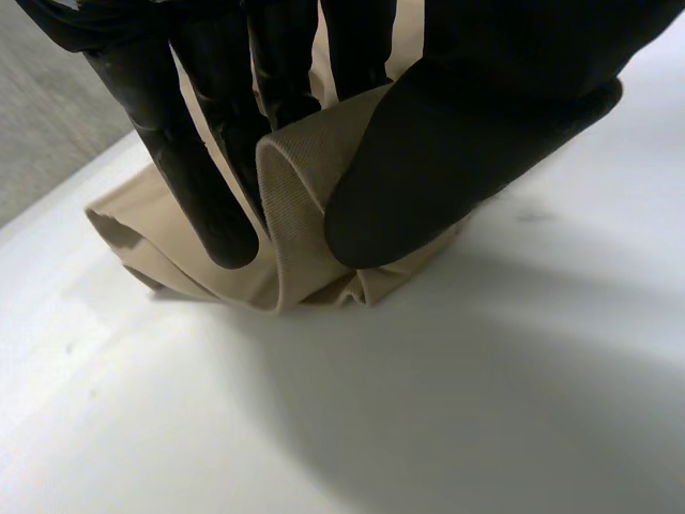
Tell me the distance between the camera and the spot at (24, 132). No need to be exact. The depth is 0.57 metres.
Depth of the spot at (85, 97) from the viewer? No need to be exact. 0.61 metres or so.
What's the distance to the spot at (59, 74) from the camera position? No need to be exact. I'd say 0.58 metres.
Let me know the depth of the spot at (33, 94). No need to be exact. That's 0.57 metres.
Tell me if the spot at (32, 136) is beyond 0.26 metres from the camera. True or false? true
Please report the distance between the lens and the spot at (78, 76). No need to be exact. Somewhere near 0.60 metres.
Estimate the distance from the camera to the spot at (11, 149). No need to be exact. Looks like 0.56 metres.
